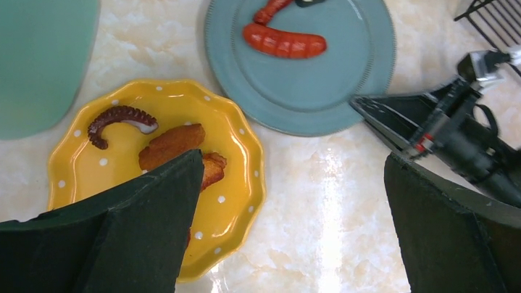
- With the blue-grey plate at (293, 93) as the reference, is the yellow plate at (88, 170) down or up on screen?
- down
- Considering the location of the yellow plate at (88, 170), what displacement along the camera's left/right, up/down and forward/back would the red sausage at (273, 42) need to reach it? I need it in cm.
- 17.2 cm left, then 12.9 cm down, then 4.3 cm back
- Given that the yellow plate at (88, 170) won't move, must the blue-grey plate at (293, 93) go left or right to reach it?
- left
